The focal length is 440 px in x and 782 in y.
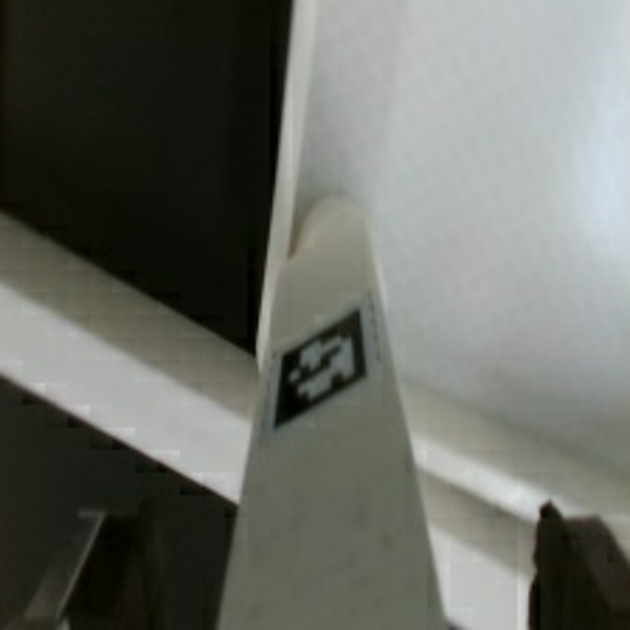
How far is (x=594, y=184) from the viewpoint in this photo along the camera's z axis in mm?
164

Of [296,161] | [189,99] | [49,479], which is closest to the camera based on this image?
[296,161]

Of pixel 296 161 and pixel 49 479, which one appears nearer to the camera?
pixel 296 161

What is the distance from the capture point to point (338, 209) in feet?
0.524

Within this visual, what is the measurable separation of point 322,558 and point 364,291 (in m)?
0.054

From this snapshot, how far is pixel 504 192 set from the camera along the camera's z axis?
166 millimetres

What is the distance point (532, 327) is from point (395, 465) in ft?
0.433

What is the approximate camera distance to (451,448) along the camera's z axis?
0.545 feet

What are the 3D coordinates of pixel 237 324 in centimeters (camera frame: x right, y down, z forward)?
(-3.4, 0.3, 18.3)

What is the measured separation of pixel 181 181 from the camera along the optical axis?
6.73 inches

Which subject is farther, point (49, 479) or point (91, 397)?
point (49, 479)

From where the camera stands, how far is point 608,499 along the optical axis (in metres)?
0.184

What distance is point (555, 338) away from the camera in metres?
0.177

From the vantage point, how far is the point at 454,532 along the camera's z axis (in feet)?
0.583

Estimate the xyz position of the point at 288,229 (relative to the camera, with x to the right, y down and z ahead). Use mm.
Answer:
(-10, -15, 147)

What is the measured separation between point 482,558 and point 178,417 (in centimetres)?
12.1

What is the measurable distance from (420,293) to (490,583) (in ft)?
0.227

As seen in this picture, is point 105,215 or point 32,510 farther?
point 32,510

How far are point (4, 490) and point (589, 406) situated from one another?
0.255 meters

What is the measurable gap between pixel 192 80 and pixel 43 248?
0.228 ft

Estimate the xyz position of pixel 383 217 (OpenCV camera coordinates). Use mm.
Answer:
(25, -20, 169)

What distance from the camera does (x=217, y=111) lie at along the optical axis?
165 mm

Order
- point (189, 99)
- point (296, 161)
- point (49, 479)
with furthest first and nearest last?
point (49, 479)
point (189, 99)
point (296, 161)
